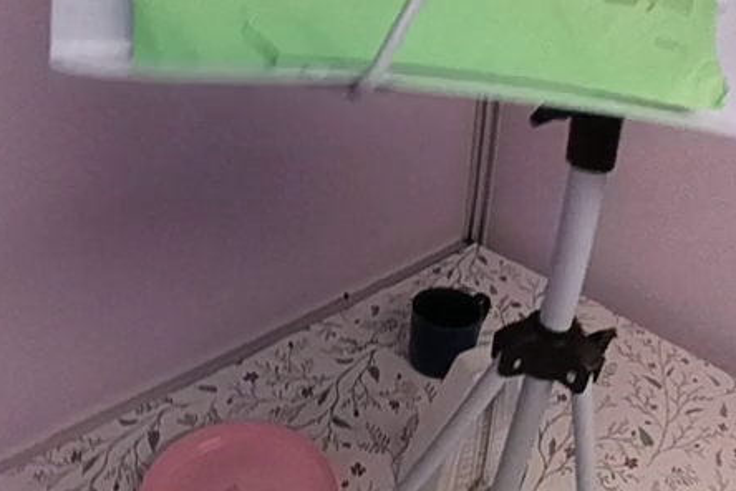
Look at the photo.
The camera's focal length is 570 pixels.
Determine the length of the dark blue mug at (448, 335). Measure in millimetres. Return JSON. -> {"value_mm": 115}
How wide is the dark blue mug at (448, 335), so I know how far to open the claw? Measure in millimetres. Return JSON. -> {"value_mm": 80}
Could you figure out which of the dark blue mug at (448, 335) and the thin white rod at (584, 196) is farther away? Return JSON. -> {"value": "dark blue mug"}
Report the point-to-point distance between the thin white rod at (584, 196) and the dark blue mug at (448, 335). Measure in millimetres. Return JSON. -> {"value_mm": 425}
